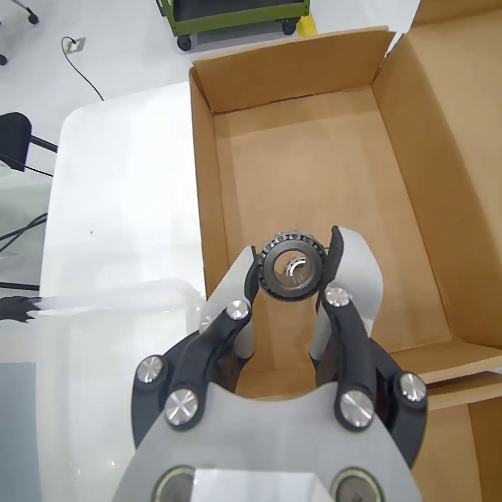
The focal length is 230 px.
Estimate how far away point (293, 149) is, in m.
0.26
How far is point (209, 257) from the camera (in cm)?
18.7
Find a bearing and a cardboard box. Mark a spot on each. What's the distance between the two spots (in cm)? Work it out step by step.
Bearing: at (291, 245), depth ≈ 11.9 cm
Cardboard box: at (307, 159), depth ≈ 25.6 cm
Difference in the image plane ≈ 9.9 cm
Depth difference = 25.6 - 11.9 = 13.7 cm
Total distance = sqrt(difference in the image plane^2 + depth difference^2) = sqrt(9.9^2 + 13.7^2) = 16.9 cm
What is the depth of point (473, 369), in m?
0.14
